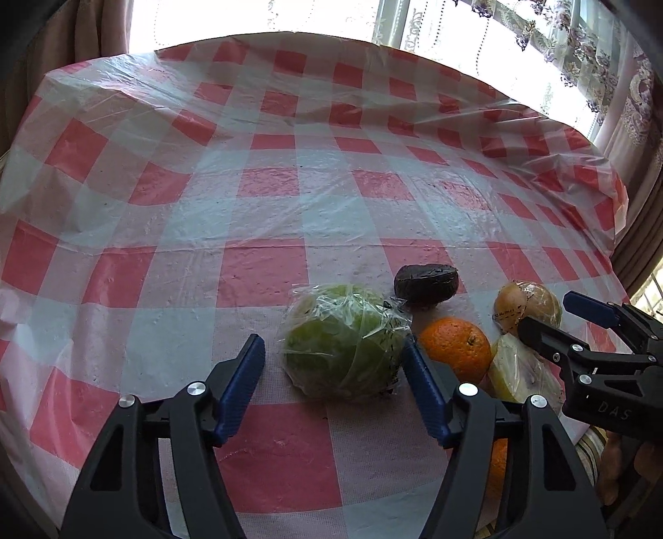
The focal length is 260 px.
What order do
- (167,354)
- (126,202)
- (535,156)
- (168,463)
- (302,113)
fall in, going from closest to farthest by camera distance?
(168,463) → (167,354) → (126,202) → (302,113) → (535,156)

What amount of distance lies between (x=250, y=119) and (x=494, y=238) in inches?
14.10

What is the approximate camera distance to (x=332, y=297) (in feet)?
0.37

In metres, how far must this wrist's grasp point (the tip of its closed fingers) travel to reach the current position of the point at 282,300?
0.04

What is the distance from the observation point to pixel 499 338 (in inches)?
4.68

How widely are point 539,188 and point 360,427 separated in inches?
22.43

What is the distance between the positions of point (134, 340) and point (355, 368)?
0.415ft

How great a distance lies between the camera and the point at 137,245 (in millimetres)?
157

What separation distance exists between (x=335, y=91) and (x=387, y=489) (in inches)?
20.37

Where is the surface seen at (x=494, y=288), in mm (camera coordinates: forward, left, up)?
(179, -132, -10)

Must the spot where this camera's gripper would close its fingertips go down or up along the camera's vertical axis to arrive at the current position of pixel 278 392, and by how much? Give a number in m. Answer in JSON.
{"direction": "down", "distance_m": 0.022}

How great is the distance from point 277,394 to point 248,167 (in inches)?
8.87

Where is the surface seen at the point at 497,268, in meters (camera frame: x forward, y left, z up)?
(0.196, -0.148, 0.007)

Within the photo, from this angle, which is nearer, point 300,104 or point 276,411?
point 276,411

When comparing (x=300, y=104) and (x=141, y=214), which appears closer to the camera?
(x=141, y=214)

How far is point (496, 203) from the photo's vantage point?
28.2 centimetres

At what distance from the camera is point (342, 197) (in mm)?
224

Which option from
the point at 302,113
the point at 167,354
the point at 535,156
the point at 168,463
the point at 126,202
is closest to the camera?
the point at 168,463

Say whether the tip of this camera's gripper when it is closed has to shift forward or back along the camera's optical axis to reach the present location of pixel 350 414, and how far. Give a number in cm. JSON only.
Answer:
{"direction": "back", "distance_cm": 1.9}

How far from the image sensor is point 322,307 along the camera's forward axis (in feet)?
0.36

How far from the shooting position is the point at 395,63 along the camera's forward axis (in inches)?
14.93

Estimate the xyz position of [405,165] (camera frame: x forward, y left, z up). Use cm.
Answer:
(29.7, -9.3, 14.1)

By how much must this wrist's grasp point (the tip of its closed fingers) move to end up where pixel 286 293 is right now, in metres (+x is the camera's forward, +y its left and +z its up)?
(0.021, 0.028, 0.024)

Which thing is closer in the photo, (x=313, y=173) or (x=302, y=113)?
(x=313, y=173)

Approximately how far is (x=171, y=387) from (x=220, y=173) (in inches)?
8.28

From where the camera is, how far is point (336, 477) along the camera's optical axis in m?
0.09

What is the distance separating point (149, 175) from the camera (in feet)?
0.65
